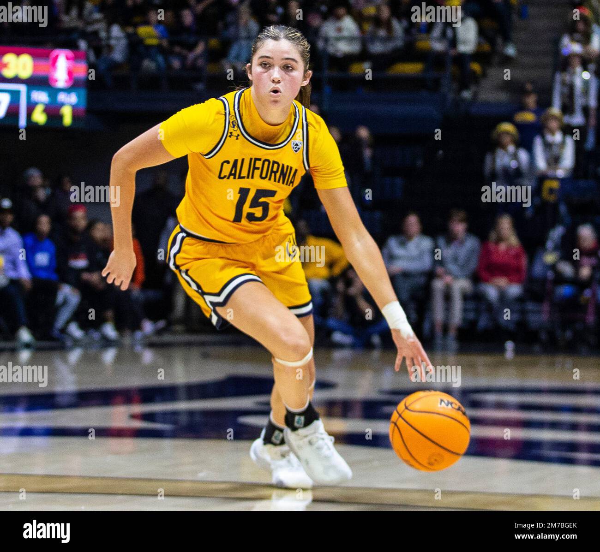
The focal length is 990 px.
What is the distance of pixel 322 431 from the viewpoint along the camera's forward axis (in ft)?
14.9

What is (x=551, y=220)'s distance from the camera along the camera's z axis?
1248 cm

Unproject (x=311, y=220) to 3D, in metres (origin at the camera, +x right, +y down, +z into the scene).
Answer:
(0.15, -0.76, 13.62)

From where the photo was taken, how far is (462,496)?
173 inches

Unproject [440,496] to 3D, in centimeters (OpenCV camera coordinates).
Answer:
(62, 97, 439)

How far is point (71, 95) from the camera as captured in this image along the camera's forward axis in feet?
45.5

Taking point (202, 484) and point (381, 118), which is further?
point (381, 118)

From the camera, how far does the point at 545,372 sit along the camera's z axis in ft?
31.9

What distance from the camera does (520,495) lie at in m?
4.43

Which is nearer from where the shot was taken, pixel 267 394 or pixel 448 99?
pixel 267 394

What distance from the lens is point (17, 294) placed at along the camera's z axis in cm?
1162

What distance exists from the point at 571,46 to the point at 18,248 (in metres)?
8.15

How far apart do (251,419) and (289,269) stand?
2.29m

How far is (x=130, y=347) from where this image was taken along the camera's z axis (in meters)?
12.0

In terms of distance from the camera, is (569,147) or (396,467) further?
(569,147)

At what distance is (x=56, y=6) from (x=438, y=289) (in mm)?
8200

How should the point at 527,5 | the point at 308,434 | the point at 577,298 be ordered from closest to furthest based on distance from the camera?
the point at 308,434
the point at 577,298
the point at 527,5

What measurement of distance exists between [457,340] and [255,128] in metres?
8.42

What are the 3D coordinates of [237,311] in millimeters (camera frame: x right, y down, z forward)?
(-278, 160, 4418)

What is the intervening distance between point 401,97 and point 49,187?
5.21 meters

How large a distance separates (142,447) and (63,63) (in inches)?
364

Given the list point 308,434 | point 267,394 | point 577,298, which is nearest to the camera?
point 308,434

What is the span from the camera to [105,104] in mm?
14758
